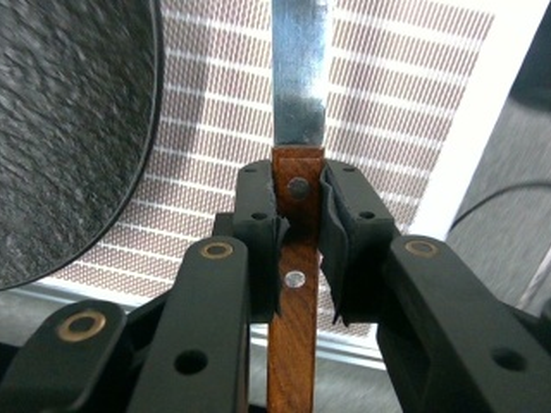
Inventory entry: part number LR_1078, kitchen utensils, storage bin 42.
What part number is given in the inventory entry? The part number given is LR_1078.
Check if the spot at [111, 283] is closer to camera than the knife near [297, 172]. nope
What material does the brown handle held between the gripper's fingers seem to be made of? Wood
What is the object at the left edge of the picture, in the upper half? It is a round, black object with a textured surface.
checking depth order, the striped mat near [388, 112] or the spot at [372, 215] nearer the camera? the spot at [372, 215]
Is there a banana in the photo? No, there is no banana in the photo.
